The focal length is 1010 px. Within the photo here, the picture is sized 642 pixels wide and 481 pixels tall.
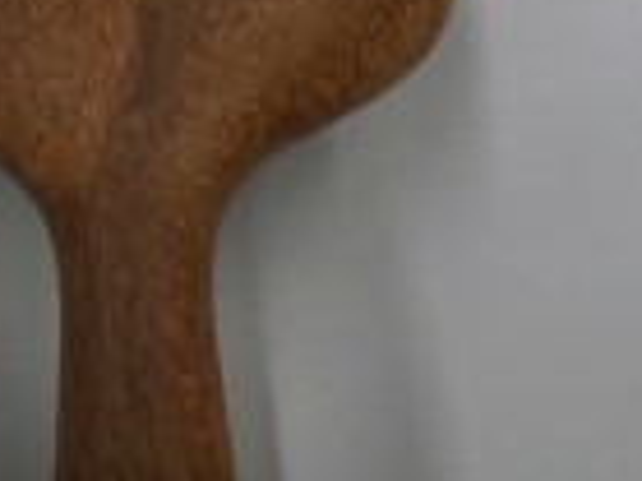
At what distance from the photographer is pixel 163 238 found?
0.108m

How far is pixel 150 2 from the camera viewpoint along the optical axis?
10.7 cm

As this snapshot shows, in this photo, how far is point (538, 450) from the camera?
5.60 inches

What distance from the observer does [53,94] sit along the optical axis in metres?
0.106

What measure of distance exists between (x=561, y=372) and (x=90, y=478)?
71mm

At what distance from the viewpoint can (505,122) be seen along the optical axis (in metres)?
0.155

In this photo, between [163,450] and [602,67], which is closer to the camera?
[163,450]

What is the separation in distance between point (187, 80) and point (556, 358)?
69 millimetres

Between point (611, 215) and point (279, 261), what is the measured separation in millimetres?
49

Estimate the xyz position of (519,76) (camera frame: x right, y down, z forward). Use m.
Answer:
(0.029, -0.025, 0.157)

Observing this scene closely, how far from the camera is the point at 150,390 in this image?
10.5 centimetres

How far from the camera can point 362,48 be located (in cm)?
11.6

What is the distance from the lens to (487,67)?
157 millimetres

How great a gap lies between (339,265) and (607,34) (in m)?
0.057

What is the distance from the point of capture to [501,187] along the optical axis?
152mm

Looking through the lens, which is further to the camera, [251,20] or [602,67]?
[602,67]

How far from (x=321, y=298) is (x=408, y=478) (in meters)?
0.026

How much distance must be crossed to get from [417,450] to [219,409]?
0.132 feet

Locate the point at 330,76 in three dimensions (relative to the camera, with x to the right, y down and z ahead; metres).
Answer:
(0.001, -0.019, 0.115)

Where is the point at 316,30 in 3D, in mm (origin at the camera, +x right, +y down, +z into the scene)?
(-1, -24, 113)

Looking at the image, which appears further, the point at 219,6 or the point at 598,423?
the point at 598,423
